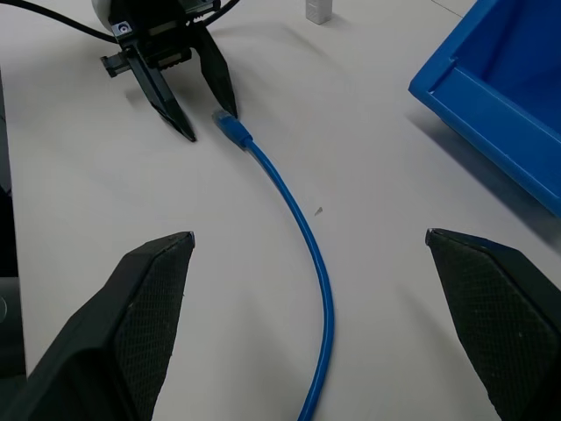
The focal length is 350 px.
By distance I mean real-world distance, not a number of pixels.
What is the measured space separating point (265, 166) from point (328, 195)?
0.043 meters

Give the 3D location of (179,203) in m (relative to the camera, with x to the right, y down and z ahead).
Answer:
(-0.058, -0.004, 0.206)

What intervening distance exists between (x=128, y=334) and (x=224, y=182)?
156 millimetres

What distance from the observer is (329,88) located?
0.262 metres

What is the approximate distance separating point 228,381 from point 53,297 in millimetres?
102

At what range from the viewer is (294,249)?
0.610 feet

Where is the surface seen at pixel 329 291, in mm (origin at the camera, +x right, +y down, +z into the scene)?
(26, 40, 168)

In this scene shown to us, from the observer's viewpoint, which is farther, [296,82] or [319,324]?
[296,82]

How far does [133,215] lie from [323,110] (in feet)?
0.478

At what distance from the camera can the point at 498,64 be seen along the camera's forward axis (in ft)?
0.684

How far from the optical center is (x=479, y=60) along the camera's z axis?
0.200 metres

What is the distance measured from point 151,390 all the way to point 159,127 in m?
0.202

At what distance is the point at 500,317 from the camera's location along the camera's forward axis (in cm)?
6.8

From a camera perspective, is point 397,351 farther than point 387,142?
No

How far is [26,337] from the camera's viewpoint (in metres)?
0.165

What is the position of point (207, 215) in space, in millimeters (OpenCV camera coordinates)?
(-40, 3, 200)

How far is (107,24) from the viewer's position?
226 mm

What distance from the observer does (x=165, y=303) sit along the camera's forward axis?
0.078 m

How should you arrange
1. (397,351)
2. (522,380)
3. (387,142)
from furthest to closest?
(387,142) → (397,351) → (522,380)

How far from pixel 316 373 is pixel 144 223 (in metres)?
0.123

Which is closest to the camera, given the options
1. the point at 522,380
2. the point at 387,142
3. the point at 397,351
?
the point at 522,380

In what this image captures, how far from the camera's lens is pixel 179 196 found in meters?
0.208

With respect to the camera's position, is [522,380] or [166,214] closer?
[522,380]
